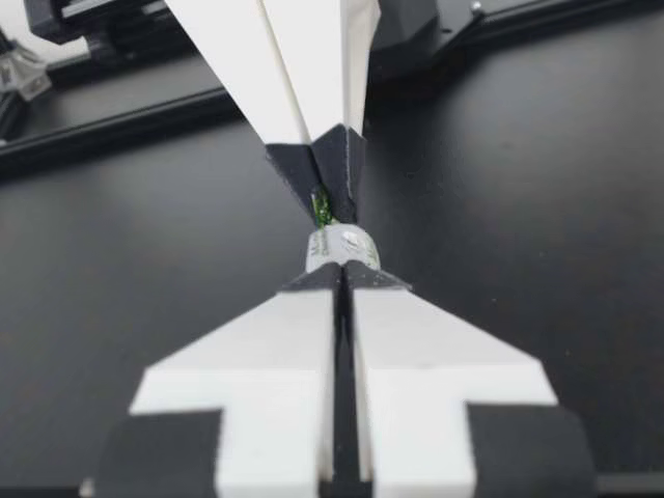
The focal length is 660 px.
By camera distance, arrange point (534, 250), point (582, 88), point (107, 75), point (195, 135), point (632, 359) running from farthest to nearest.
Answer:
point (107, 75)
point (195, 135)
point (582, 88)
point (534, 250)
point (632, 359)

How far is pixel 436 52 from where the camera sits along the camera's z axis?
55.0 cm

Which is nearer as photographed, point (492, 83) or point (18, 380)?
point (18, 380)

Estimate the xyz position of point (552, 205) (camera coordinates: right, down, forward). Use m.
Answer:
(0.128, -0.025, 0.425)

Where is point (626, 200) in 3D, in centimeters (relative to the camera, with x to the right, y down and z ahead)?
(17.0, -2.8, 41.1)

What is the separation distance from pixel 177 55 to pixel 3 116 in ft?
0.664

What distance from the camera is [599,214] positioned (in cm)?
40.9

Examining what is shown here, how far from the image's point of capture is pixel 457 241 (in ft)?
1.401

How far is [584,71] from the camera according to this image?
1.693 feet

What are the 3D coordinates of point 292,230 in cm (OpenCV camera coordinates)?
(-4.4, -1.0, 47.9)

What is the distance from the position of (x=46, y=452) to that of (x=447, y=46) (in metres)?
0.425

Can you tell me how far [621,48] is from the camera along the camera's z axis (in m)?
0.524

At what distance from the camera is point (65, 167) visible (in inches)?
25.02

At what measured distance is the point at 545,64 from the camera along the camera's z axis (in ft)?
1.761

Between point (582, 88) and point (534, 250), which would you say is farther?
point (582, 88)

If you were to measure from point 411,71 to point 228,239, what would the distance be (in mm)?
213

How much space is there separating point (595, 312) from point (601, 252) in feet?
0.147

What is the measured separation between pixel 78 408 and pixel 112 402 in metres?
0.024

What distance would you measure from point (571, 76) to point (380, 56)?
0.518 ft

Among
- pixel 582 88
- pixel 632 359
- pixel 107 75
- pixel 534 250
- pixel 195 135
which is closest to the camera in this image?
pixel 632 359

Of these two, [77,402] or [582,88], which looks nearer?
[77,402]

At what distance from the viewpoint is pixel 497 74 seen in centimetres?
54.7

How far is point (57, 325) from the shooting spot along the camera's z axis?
47.7 cm
